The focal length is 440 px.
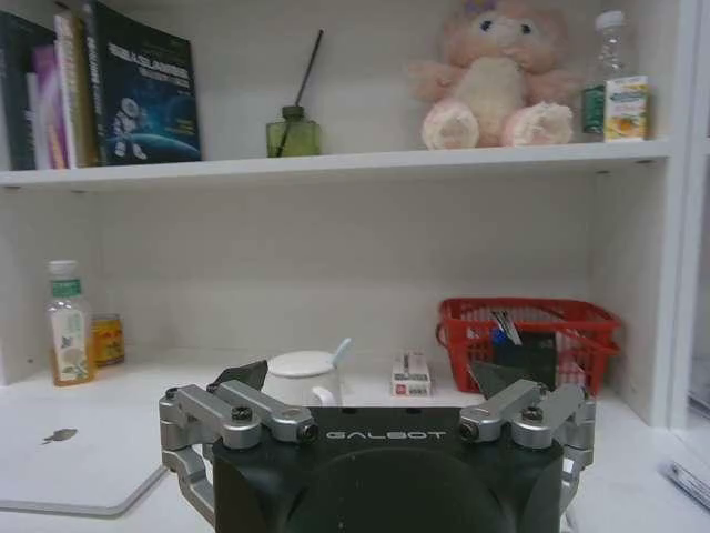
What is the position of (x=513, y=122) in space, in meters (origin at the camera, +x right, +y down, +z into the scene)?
(0.216, -0.196, 0.573)

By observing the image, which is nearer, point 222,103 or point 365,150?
point 365,150

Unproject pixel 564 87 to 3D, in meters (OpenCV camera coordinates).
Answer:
(0.307, -0.263, 0.617)

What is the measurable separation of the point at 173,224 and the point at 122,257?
0.462 ft

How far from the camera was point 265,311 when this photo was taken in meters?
0.866

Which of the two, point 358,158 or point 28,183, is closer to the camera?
point 358,158

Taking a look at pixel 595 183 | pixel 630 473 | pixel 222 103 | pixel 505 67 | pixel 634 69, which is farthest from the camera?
pixel 222 103

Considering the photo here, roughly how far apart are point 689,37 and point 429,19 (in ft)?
1.301

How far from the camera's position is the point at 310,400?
0.481 metres

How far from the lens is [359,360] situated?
799 mm

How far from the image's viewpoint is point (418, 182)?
0.779 meters

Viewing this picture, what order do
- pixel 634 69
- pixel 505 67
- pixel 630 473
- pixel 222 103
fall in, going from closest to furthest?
pixel 630 473
pixel 634 69
pixel 505 67
pixel 222 103

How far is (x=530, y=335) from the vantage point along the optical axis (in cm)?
57.5

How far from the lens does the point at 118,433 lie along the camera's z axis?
0.524 metres

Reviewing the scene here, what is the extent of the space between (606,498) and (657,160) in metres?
0.386

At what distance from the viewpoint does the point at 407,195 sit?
2.581 ft

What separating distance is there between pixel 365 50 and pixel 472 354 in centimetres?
55.2

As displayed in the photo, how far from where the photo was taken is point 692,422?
54.3 centimetres

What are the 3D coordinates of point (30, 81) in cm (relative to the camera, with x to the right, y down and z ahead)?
(-53.4, -31.6, 72.0)

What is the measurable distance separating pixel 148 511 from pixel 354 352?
19.07 inches

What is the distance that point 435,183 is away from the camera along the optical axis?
2.541ft

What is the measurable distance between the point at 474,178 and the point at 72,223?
76.3 centimetres

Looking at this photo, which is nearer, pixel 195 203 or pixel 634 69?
pixel 634 69
